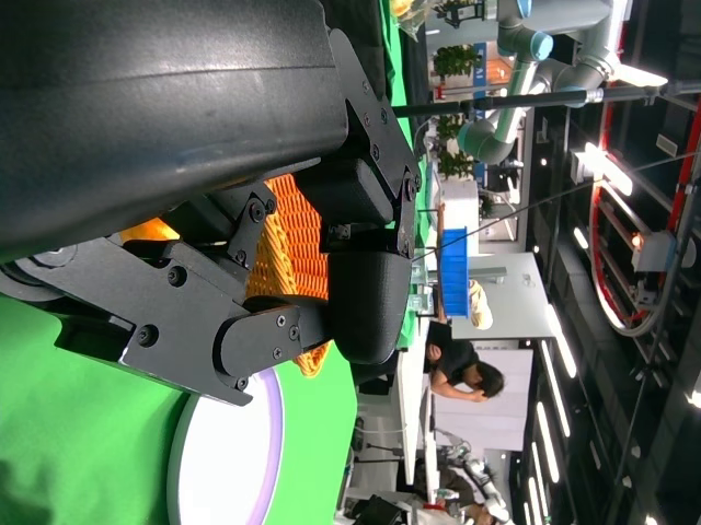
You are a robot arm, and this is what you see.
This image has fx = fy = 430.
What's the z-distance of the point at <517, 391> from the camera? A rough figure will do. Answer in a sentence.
Relative to the camera, the point at <517, 391> sits at a depth of 448 cm.

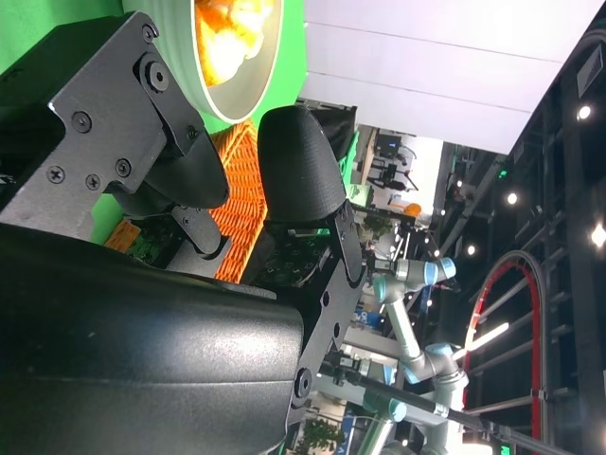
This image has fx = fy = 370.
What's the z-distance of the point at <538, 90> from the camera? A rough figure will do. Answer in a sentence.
Relative to the camera, the point at <538, 90> sits at a depth of 203 cm.

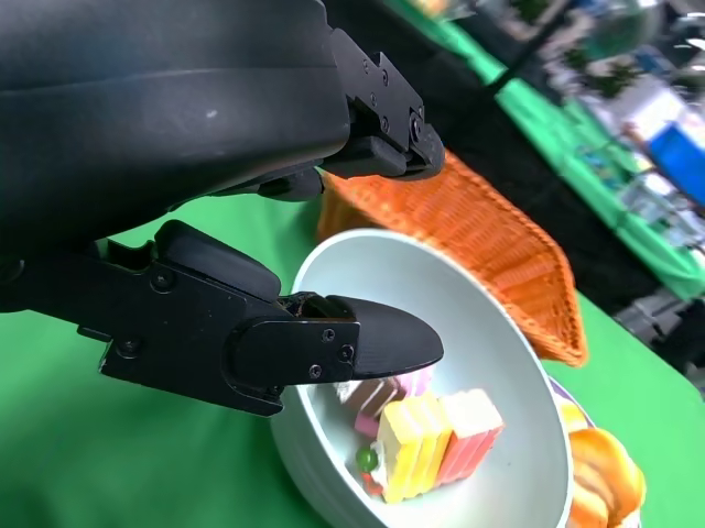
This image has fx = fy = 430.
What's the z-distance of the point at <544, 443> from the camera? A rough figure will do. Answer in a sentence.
Relative to the camera, the point at <544, 443> sits at a depth of 28 cm.

